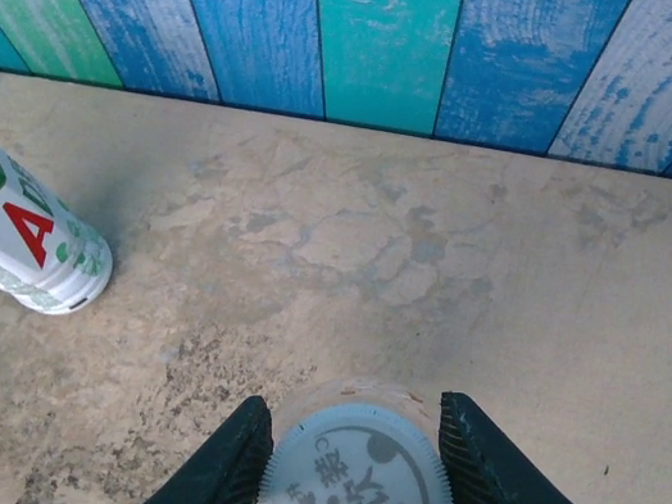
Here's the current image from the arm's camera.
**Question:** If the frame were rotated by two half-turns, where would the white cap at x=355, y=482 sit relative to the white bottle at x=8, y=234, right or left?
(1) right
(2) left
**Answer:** 1

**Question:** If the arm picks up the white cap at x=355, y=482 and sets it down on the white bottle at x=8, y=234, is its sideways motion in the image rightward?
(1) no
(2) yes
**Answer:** 1

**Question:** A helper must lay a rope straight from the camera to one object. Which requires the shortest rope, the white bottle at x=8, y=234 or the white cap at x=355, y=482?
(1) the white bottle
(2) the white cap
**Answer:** 2

